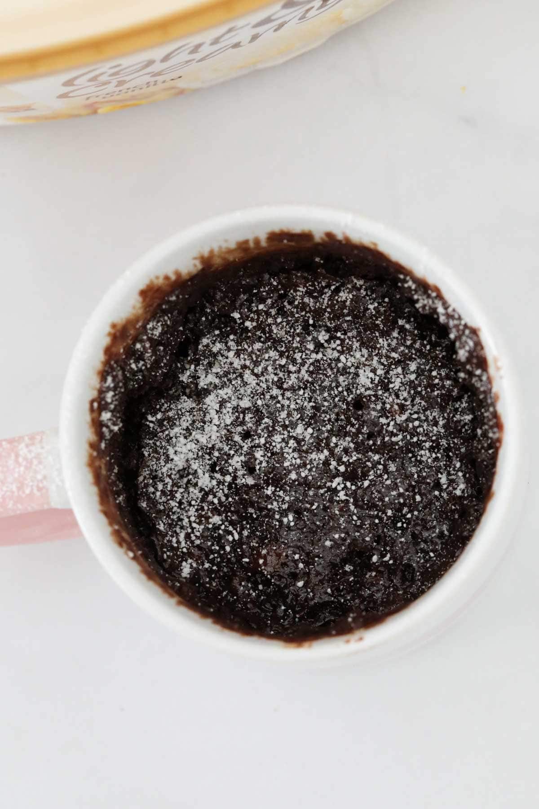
Question: what depth is the chocolate mug cake at pixel (296, 436) at
Report lengths in centimeters.
Answer: As far as I can tell, the chocolate mug cake at pixel (296, 436) is 25.9 cm from the camera.

Question: Need to know if the mug rim at pixel (189, 619) is further from the camera than the point at (152, 693).
Answer: No.

Question: What's the range from the camera to the point at (271, 461), in centimeters?
Answer: The point at (271, 461) appears at a camera distance of 25.9 cm.

Question: How far does the point at (229, 529) lie from the point of view of this shot, in centimeters?
Answer: As far as I can tell, the point at (229, 529) is 26.0 cm from the camera.

Question: The point at (430, 547) — depth, in centimeters?
Answer: The depth of the point at (430, 547) is 25.4 cm.

